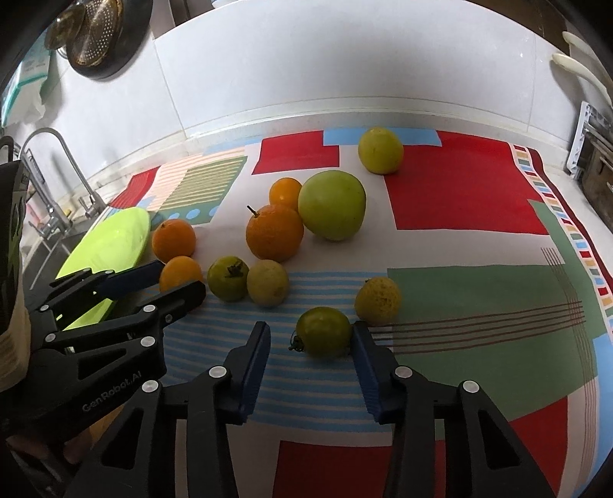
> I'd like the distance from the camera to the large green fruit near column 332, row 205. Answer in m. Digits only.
0.146
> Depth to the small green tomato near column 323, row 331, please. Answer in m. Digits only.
0.108
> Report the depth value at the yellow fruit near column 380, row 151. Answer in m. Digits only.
0.202
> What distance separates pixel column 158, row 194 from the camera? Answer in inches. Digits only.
11.5
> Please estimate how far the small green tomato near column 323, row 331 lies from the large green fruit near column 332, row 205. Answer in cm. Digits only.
7.9
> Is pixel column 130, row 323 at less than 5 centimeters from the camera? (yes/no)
No.
